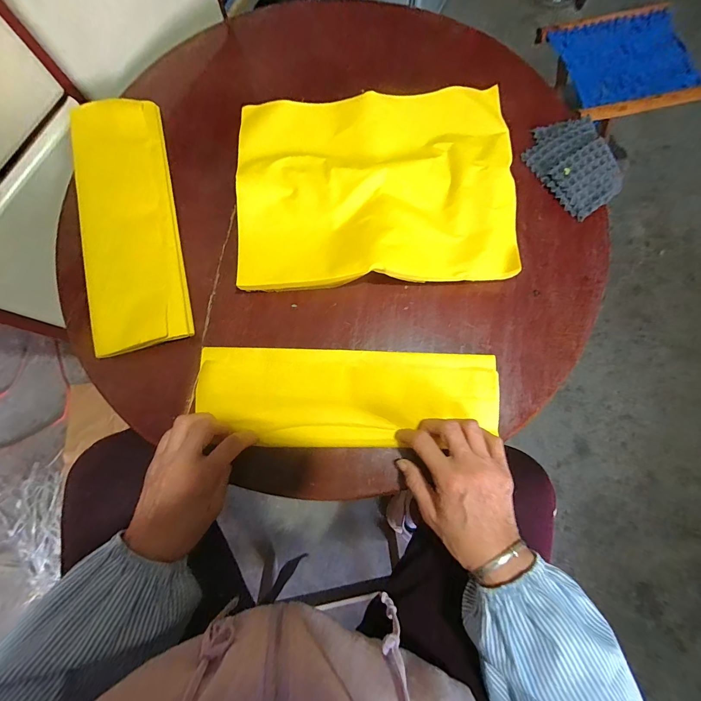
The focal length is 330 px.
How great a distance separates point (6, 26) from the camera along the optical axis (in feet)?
1.34

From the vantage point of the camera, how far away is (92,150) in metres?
0.43

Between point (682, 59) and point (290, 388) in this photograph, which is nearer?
point (290, 388)

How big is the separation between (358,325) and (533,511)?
0.30 meters

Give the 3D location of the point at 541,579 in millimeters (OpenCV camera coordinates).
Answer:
(163, 196, 286)

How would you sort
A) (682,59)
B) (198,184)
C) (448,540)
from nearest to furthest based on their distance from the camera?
1. (448,540)
2. (198,184)
3. (682,59)

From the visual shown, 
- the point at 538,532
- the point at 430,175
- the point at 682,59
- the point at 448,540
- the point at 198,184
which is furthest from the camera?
the point at 682,59

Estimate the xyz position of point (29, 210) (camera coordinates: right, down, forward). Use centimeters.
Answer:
(-49.6, -21.7, 51.8)

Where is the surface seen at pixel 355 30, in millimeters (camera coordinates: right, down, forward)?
(7, -471, 493)

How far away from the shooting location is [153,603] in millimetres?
289

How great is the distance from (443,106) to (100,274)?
0.50 metres

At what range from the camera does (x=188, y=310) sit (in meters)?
0.42

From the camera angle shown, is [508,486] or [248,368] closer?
[508,486]

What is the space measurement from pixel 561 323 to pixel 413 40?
0.47 metres

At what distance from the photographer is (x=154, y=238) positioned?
1.418 feet

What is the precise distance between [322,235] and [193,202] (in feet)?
0.65

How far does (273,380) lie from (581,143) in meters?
0.52

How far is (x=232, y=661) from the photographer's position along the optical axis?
0.737 feet

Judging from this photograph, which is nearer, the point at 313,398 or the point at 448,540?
the point at 448,540

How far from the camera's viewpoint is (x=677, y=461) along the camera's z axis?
88.4 cm

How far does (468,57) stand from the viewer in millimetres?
492

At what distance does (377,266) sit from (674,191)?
51.86 inches

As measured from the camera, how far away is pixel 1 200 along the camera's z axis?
481 millimetres
